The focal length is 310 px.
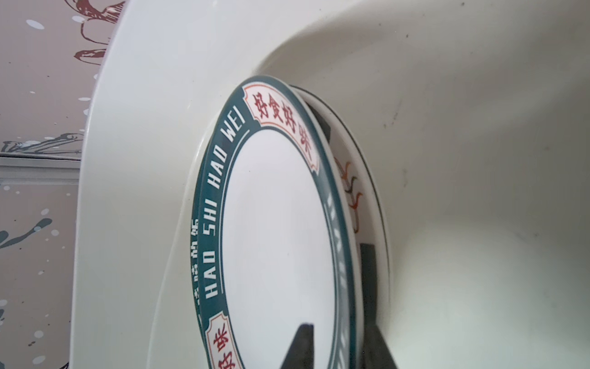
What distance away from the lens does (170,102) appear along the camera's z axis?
0.725 feet

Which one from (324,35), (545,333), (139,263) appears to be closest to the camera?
(545,333)

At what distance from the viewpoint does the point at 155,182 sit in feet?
0.856

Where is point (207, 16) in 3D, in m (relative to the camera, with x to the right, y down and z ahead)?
(-0.041, -0.077, 0.152)

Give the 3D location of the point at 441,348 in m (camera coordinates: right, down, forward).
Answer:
(0.058, 0.060, 0.118)

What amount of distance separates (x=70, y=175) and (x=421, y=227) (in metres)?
0.699

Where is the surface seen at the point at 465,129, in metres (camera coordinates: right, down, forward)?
(0.064, -0.019, 0.107)

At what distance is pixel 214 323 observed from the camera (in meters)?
0.229

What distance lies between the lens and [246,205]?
0.205 metres

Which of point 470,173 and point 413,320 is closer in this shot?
point 470,173

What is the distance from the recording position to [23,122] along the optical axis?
18.33 inches

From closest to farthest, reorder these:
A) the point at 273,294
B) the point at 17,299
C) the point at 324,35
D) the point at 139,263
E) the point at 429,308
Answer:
1. the point at 429,308
2. the point at 324,35
3. the point at 273,294
4. the point at 139,263
5. the point at 17,299

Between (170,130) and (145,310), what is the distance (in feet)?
0.415

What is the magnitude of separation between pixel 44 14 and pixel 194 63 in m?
0.171

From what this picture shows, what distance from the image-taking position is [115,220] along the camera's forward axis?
9.78 inches

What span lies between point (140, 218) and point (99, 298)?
5.5cm

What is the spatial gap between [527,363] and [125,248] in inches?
9.95

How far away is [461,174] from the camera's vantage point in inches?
4.31

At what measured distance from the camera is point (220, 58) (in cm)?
18.1

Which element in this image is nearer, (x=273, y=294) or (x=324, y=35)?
(x=324, y=35)

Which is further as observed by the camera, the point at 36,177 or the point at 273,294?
the point at 36,177

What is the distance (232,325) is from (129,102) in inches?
6.08

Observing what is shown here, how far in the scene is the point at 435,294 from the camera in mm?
120
